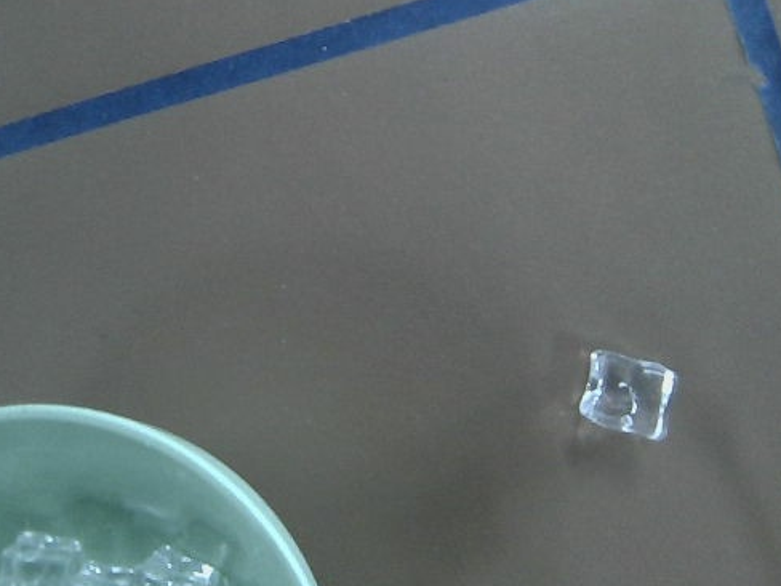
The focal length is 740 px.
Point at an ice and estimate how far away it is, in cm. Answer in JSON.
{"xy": [628, 393], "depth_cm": 19.8}
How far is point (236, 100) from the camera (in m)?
0.224
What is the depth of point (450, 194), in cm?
21.1
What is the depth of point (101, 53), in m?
0.233
